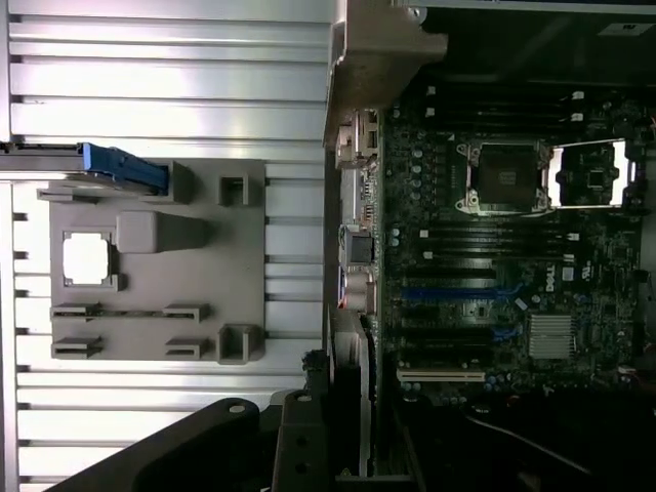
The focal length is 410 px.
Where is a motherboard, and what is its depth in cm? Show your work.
Location: (504, 195)
Endpoints: (497, 390), (512, 87)
Size in the image = sqrt((512 - 497)^2 + (390 - 87)^2) = 303 px
True size ≈ 30.2 cm
Depth = focal length * true size / size in the image = 410 * 30.2 / 303 = 40.9 cm
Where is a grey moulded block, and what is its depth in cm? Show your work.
Location: (145, 231)
Endpoints: (162, 212), (162, 251)
Size in the image = 251 - 212 = 39 px
True size ≈ 2.7 cm
Depth = focal length * true size / size in the image = 410 * 2.7 / 39 = 28.4 cm
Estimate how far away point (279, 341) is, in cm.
42.2
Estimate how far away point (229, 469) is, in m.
0.09
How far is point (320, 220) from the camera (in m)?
0.42
